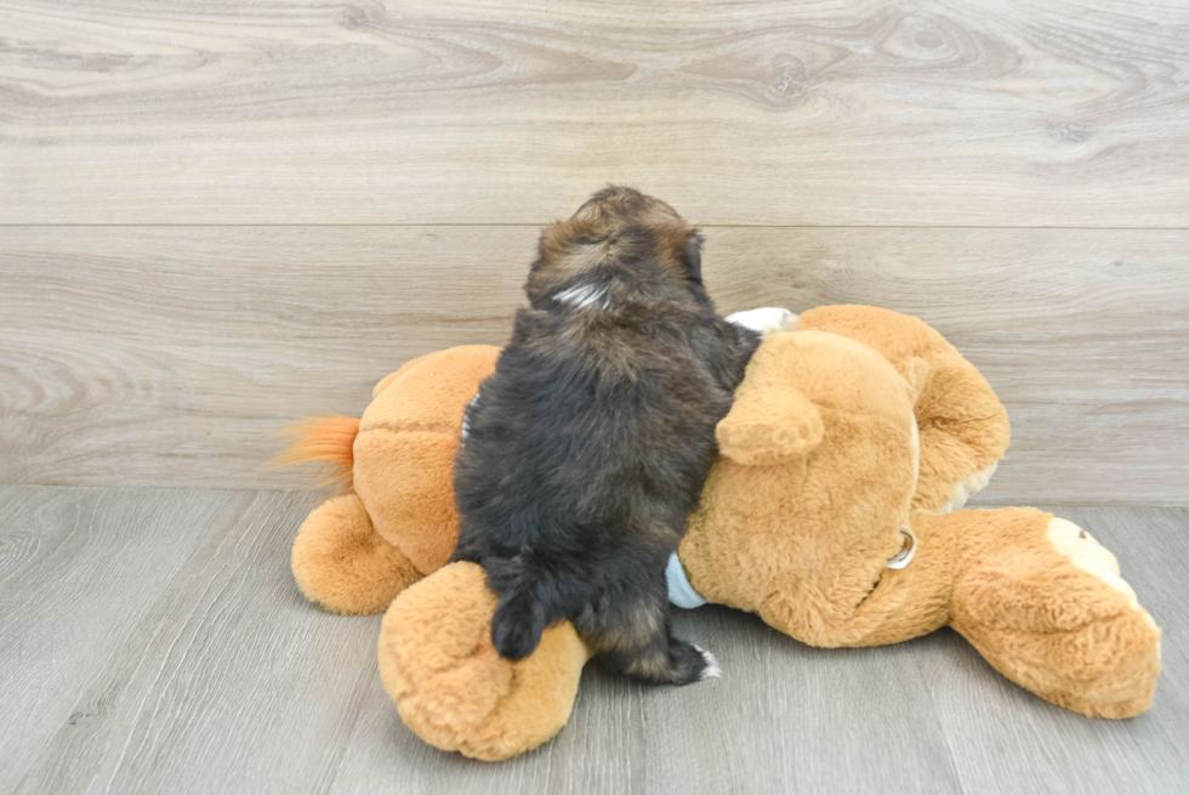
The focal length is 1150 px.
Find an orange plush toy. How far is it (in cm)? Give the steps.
Position in the image: (754, 537)
Edge pixels: (299, 543), (1111, 555)
Apparent size = √((1111 − 299)² + (555 − 543)²) = 812 px
Actual size ≈ 48.7 cm
Distance from the camera = focal length × actual size / apparent size = 1150 × 48.7 / 812 = 69.0 cm
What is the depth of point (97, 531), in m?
0.908
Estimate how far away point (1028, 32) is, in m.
0.774
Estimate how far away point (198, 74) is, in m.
0.826
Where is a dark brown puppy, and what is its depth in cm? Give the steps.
Position in the image: (599, 435)
Edge pixels: (581, 635), (636, 191)
Apparent size = √((636 − 581)² + (635 − 191)²) = 447 px
Actual size ≈ 25.5 cm
Distance from the camera = focal length × actual size / apparent size = 1150 × 25.5 / 447 = 65.6 cm
